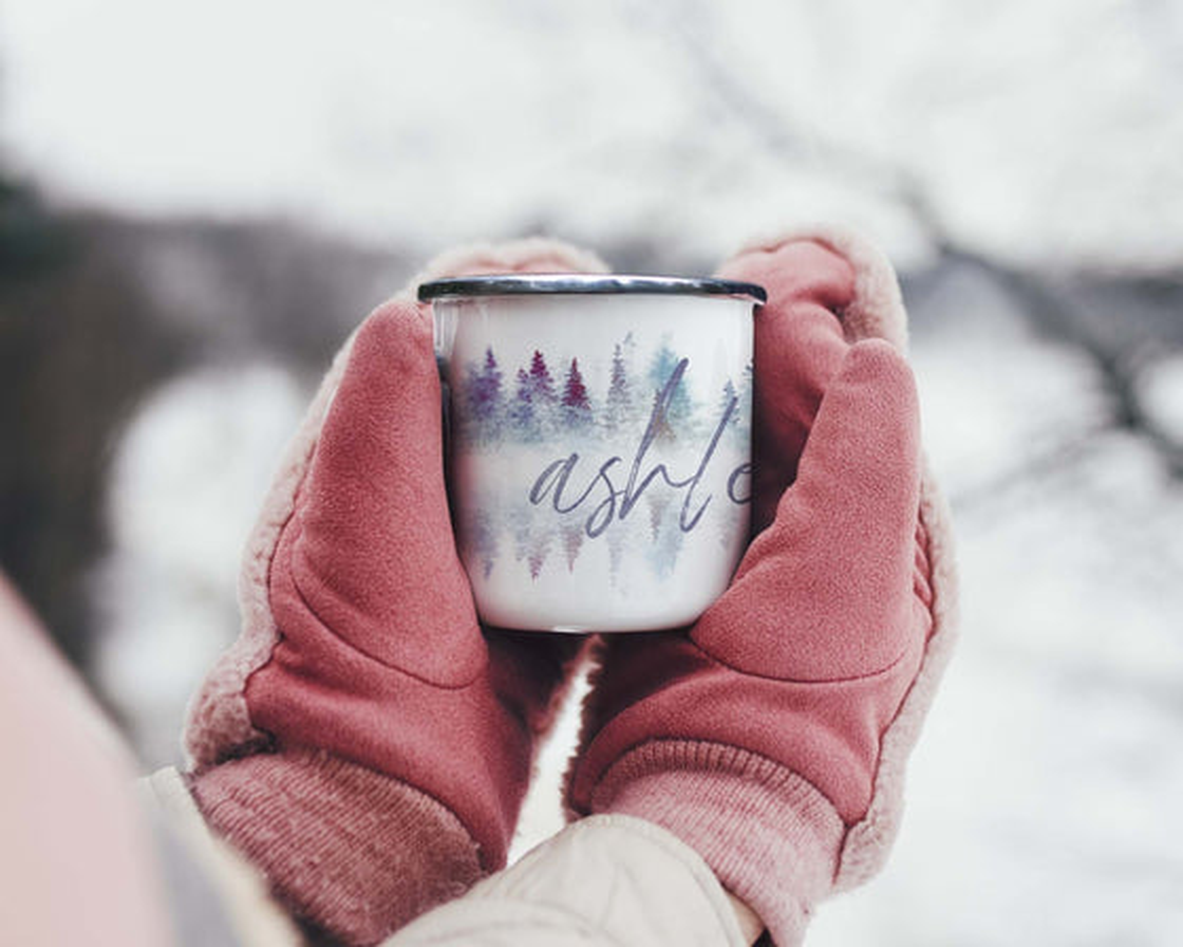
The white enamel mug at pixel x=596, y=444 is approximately 3.4 inches in width.
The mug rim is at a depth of 16.1 inches.
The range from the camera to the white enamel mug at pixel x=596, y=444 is 16.4 inches.
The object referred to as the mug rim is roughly 3.2 inches long.
